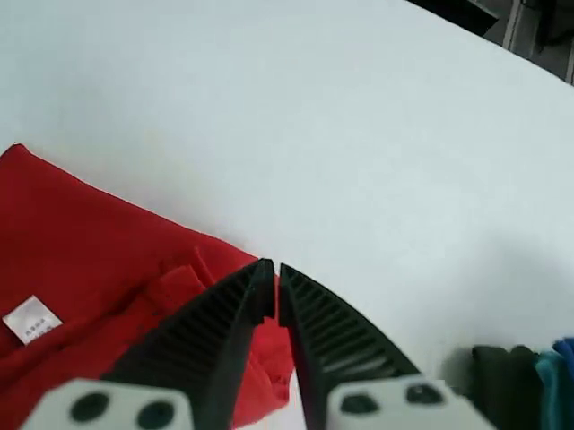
Operator: How far off is the surface at (171, 182) from whoever took this picture?
Robot: about 8.7 inches
Operator: Depth estimate for the surface at (41, 417), please.
Robot: about 2.6 inches
Operator: I want to know how far the surface at (465, 32) is from the camera.
Robot: about 11.6 inches
Operator: Camera distance of the surface at (523, 52)?
Robot: about 50.3 inches
Operator: Estimate the camera's range to the surface at (375, 352).
Robot: about 3.6 inches
Operator: Depth estimate for the surface at (409, 389), please.
Robot: about 3.1 inches
